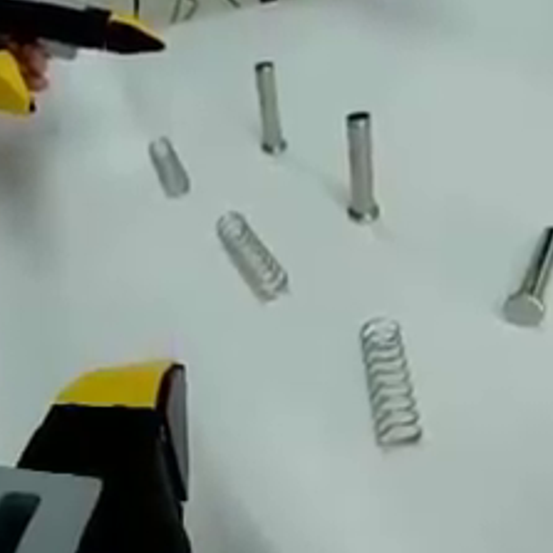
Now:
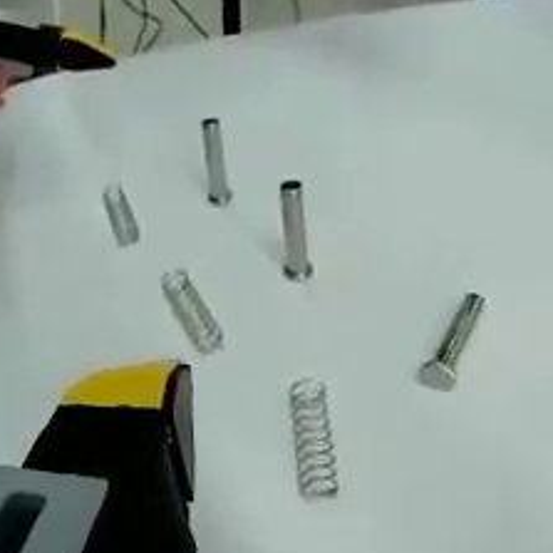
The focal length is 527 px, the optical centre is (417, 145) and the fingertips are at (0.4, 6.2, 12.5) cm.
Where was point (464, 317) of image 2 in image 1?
[546, 250]
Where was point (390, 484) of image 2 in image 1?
[473, 428]
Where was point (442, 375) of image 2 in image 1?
[530, 308]
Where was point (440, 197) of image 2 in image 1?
[503, 139]
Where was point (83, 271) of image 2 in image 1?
[130, 225]
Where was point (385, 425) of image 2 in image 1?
[468, 364]
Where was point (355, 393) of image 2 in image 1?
[434, 332]
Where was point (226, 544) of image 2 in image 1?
[283, 504]
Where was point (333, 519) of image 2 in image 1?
[410, 468]
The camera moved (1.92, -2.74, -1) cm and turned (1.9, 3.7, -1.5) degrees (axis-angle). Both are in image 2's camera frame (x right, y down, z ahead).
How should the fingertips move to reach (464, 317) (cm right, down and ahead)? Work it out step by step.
In image 1: (546, 250)
Lens distortion: too large to triangulate
Depth by eye ≈ 26.3 cm
Right of the camera ≈ 2.4 cm
Down from the camera ≈ 8.9 cm
From the fingertips = (right, down, depth) - fingertips = (2.4, 8.9, 26.3) - (0.4, 6.2, 12.5) = (2.0, 2.7, 13.8) cm
Between the fingers? no
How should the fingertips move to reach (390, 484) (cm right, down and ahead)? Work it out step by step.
In image 1: (473, 428)
Lens distortion: too large to triangulate
Depth by eye ≈ 17.9 cm
Right of the camera ≈ -1.1 cm
Down from the camera ≈ 13.6 cm
From the fingertips = (right, down, depth) - fingertips = (-1.1, 13.6, 17.9) - (0.4, 6.2, 12.5) = (-1.5, 7.4, 5.4) cm
Between the fingers? no
